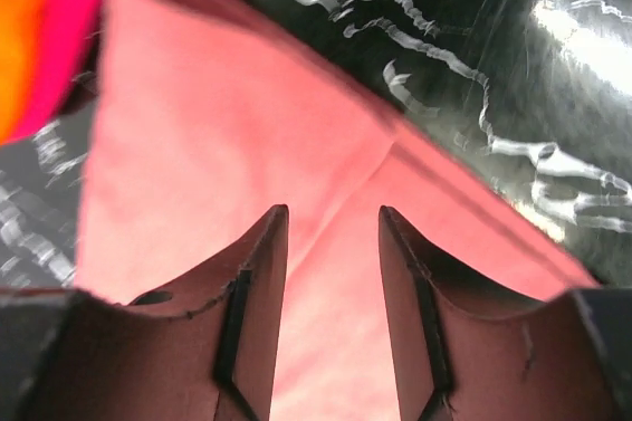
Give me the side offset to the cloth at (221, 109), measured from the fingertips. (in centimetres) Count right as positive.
-5.0

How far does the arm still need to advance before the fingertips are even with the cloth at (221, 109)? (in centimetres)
6.3

